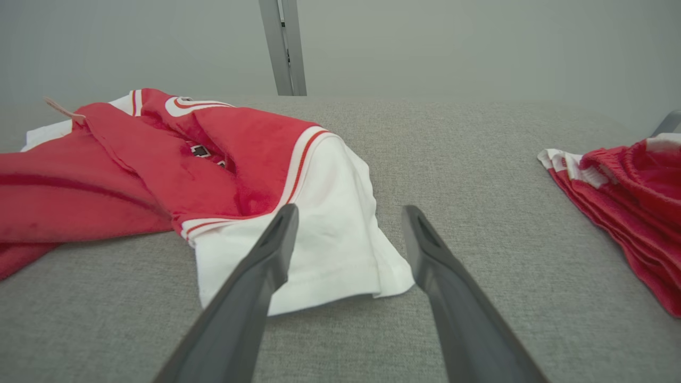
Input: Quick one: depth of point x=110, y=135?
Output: I'd estimate 0.204 meters.
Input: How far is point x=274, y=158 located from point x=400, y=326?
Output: 0.127 meters
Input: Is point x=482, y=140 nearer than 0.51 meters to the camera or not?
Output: yes
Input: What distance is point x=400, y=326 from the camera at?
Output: It's 0.135 meters away.
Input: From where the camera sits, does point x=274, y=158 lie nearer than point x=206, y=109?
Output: yes
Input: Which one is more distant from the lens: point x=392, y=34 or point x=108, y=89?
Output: Point x=108, y=89, it's more distant.
